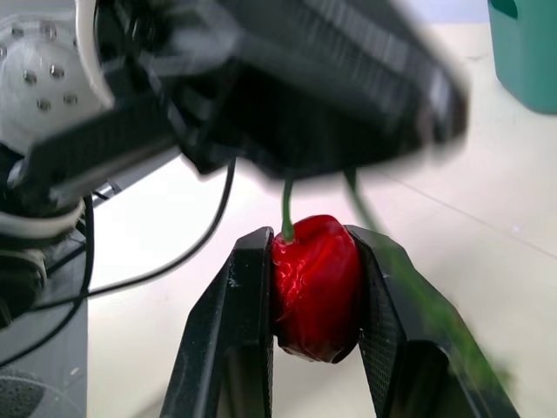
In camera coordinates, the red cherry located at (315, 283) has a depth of 0.069 metres.
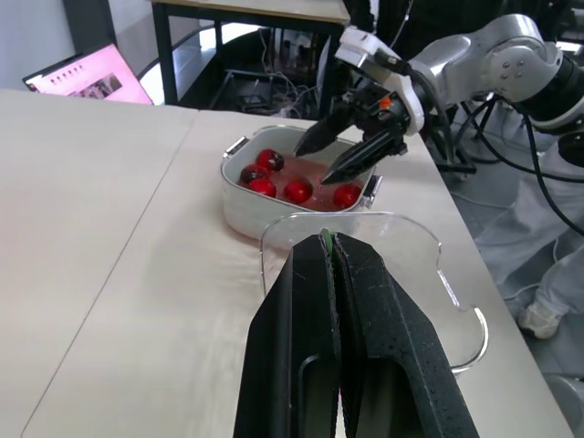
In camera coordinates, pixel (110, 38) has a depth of 1.319 metres.
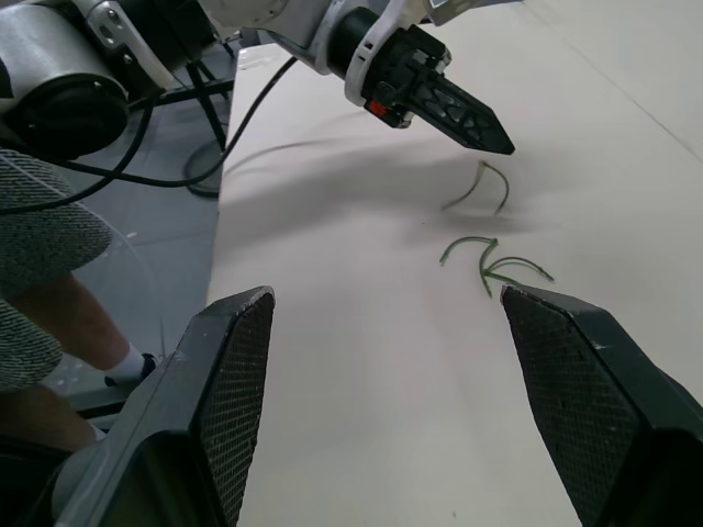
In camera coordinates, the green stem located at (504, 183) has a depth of 0.342 metres.
